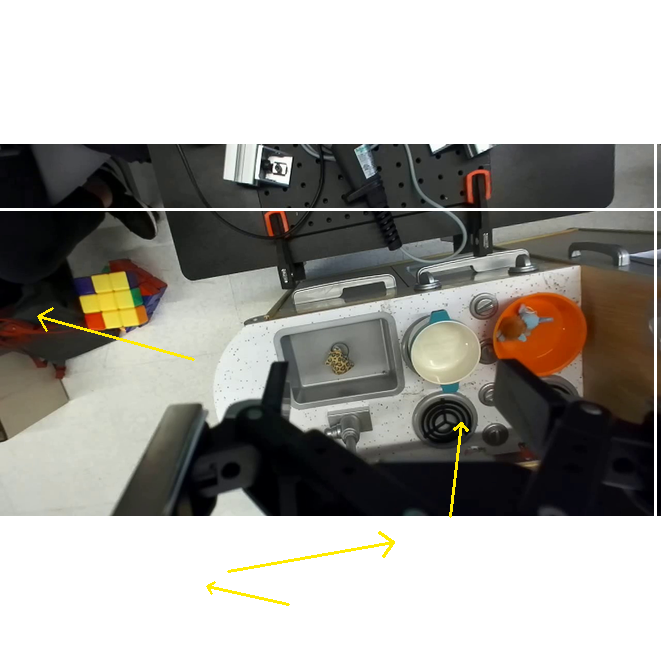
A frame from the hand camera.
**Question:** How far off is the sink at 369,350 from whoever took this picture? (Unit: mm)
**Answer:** 870

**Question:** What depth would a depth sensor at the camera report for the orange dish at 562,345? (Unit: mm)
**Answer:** 703

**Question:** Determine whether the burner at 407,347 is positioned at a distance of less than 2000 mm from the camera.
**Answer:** Yes.

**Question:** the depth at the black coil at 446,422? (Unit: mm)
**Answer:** 798

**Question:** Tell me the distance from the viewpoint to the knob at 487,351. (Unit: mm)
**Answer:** 748

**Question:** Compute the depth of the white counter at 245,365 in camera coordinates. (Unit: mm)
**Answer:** 857

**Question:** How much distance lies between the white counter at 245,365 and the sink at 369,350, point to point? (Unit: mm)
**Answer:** 285

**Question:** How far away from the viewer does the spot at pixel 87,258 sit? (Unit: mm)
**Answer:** 1448

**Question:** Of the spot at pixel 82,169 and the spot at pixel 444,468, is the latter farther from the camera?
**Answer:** No.

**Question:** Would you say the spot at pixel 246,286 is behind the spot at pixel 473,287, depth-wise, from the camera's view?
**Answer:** Yes.

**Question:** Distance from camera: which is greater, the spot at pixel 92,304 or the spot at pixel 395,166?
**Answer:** spot at pixel 92,304

